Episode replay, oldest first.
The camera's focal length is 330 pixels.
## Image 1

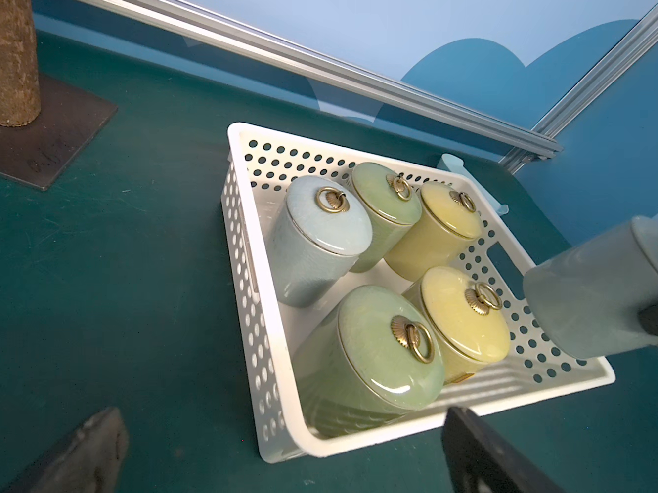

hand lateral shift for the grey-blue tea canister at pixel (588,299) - 218 millimetres right
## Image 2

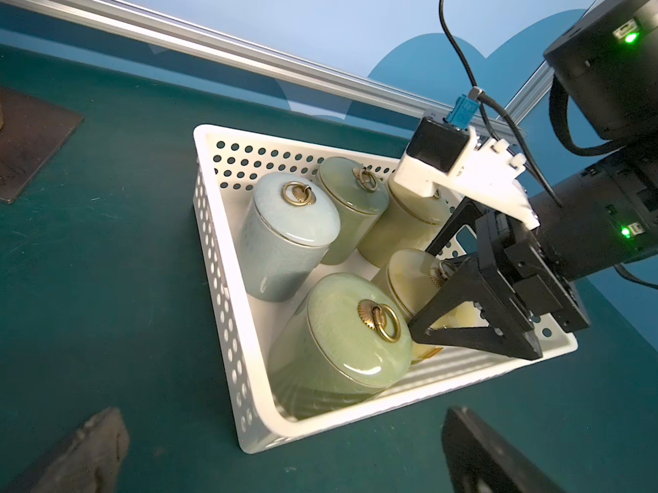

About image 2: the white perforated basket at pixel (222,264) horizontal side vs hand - left
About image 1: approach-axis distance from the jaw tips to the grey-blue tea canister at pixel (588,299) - 128 millimetres
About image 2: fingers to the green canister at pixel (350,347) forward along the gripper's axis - 83 millimetres
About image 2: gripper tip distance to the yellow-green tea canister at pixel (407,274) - 188 millimetres
